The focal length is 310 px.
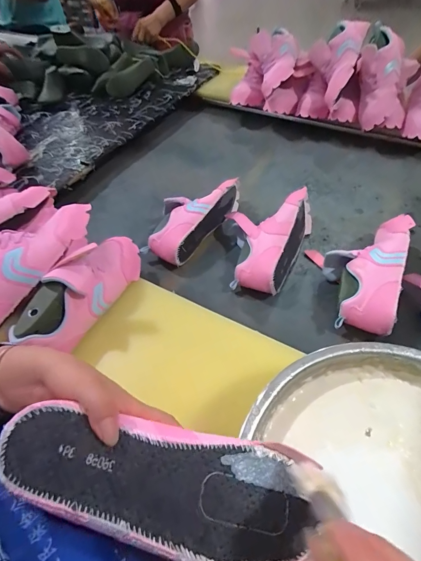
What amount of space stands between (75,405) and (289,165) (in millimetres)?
808

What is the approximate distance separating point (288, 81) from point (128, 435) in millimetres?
1000

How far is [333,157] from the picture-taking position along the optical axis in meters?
0.879

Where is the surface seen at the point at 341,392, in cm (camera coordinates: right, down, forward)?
(16.4, 14.0, 38.6)

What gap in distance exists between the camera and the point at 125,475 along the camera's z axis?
232mm

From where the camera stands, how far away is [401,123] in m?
0.850

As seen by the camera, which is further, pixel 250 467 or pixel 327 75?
pixel 327 75

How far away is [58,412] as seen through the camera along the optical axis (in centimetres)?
24.7

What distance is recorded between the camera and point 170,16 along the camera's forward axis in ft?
3.612

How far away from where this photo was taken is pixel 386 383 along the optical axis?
39.1 cm

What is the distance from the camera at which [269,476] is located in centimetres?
25.0

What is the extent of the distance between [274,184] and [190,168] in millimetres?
236

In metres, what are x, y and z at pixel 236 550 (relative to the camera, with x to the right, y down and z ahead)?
(0.019, 0.194, 0.219)

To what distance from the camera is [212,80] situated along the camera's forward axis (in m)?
1.089

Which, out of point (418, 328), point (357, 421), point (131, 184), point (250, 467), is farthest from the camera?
point (131, 184)

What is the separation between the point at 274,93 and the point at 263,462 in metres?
0.977

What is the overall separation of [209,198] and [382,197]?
0.434 metres

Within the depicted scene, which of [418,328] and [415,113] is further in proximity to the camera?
[415,113]

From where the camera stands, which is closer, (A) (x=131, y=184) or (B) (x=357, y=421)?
(B) (x=357, y=421)

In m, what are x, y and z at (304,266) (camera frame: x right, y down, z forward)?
(0.200, -0.029, 0.658)

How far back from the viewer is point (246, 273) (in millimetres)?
589

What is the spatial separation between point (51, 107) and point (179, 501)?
118.1 centimetres

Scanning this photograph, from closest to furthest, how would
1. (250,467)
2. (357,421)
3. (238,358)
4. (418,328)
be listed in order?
(250,467)
(357,421)
(238,358)
(418,328)
